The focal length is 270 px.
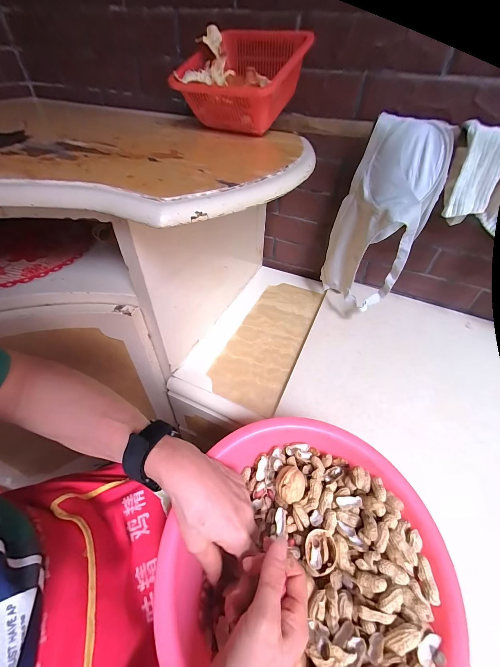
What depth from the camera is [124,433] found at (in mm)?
268

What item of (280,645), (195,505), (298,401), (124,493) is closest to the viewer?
(280,645)

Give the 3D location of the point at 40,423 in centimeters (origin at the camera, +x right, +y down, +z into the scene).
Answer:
(-20.7, 9.0, 27.0)

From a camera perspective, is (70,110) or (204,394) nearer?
(204,394)

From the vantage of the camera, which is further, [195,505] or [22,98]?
[22,98]

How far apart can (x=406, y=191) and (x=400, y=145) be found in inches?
3.24

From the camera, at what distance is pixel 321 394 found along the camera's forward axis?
1.552 feet

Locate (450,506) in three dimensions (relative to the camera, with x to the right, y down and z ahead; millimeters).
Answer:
(271, 234, 368)

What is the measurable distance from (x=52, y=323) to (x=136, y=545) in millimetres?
313

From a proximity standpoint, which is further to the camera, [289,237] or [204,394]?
[289,237]

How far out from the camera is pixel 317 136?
510 millimetres

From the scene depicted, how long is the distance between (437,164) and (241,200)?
0.36 m

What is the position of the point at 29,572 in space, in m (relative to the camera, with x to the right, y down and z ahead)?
(-0.172, 0.186, 0.213)

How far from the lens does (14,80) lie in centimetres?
66.4

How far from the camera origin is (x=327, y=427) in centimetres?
34.0

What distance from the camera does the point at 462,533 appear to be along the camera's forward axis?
349 millimetres

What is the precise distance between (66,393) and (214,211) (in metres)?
0.23

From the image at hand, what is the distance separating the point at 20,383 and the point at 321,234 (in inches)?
24.63

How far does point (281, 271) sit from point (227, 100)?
41.2 cm

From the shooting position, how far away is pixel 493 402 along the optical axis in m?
0.48

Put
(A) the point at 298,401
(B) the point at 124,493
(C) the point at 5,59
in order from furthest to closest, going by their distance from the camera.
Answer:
(C) the point at 5,59 > (A) the point at 298,401 > (B) the point at 124,493

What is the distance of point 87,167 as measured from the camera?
31.7 centimetres

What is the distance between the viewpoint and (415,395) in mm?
478
